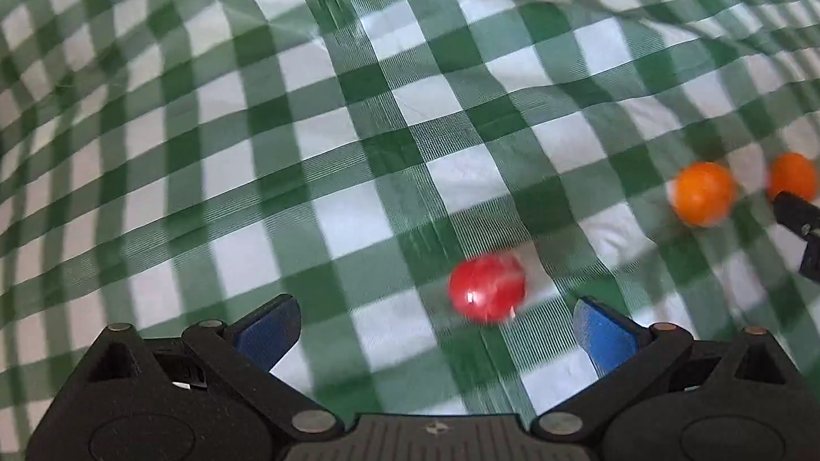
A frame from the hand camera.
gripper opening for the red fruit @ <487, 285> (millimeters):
33
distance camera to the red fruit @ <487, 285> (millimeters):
170
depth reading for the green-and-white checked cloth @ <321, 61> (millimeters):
249
